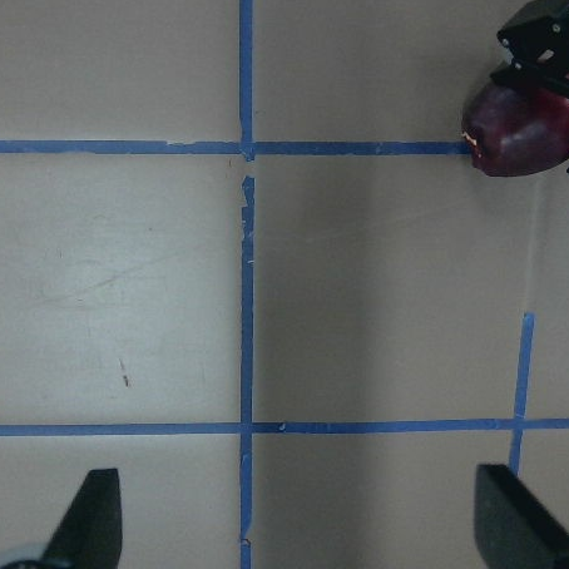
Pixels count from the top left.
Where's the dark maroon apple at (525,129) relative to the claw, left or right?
Right.
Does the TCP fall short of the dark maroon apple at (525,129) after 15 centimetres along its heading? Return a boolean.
True
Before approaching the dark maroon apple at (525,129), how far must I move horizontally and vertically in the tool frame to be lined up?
Right 17.9 centimetres / up 12.7 centimetres.
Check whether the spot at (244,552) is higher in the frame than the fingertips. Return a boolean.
False.
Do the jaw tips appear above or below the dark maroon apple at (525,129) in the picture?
Below.
